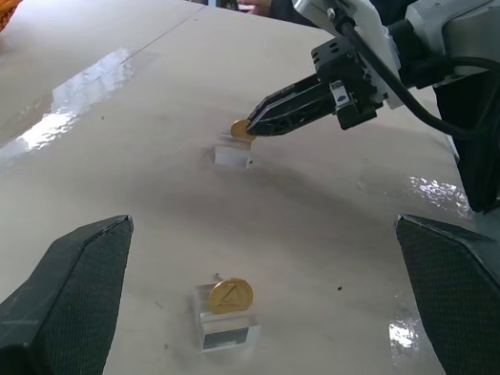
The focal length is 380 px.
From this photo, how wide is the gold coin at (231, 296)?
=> Somewhere near 2.2 cm.
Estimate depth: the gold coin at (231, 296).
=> Depth: 19.6 cm.
